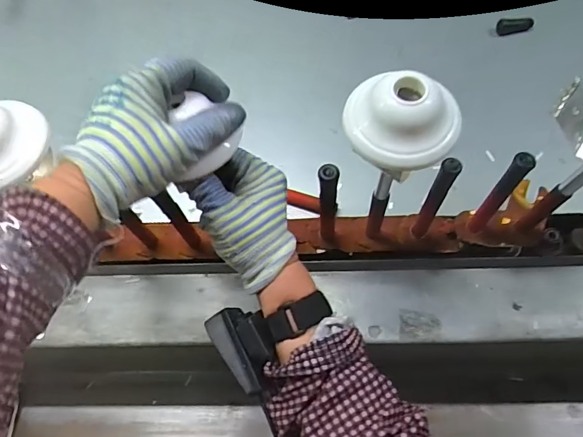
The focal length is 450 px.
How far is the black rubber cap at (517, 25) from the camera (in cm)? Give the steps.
Edges: (495, 27), (533, 26)
Actual size: about 5.8 cm
Size in pixels = sqrt((533 - 495)^2 + (27 - 26)^2) = 38 px
Depth = focal length * actual size / size in pixels = 450 * 5.8 / 38 = 68.7 cm
